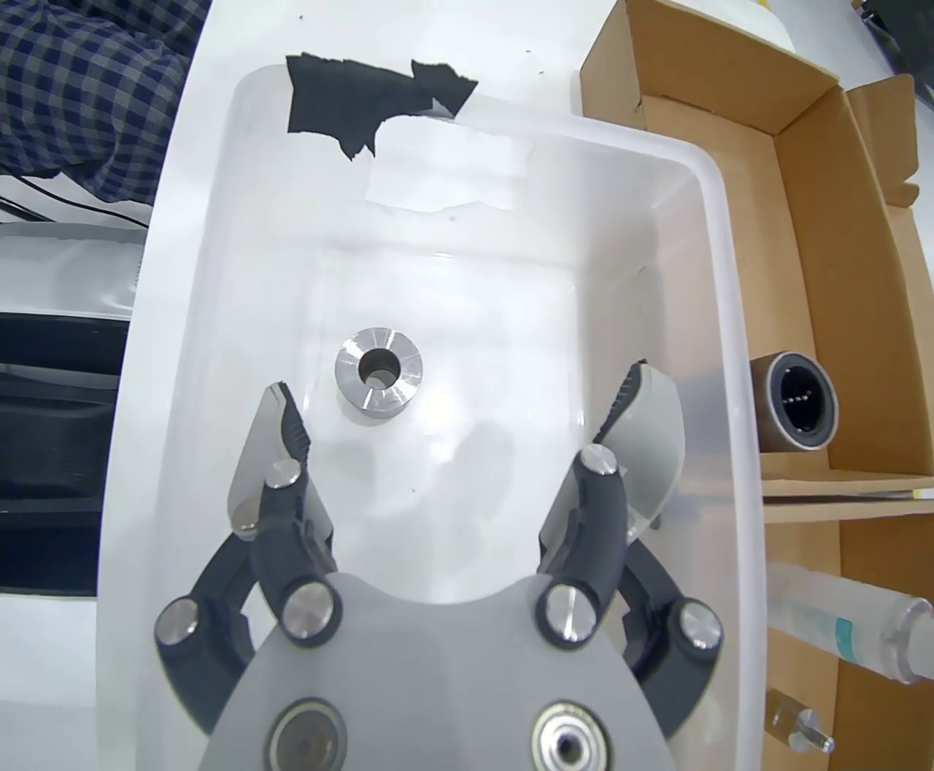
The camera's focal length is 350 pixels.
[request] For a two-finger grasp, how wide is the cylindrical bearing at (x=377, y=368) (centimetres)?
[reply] about 3.7 cm
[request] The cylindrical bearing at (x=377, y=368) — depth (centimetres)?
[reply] about 16.0 cm
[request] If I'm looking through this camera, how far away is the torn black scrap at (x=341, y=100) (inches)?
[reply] about 5.0 in
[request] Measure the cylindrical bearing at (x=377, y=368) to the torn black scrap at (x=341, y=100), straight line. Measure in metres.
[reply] about 0.106 m
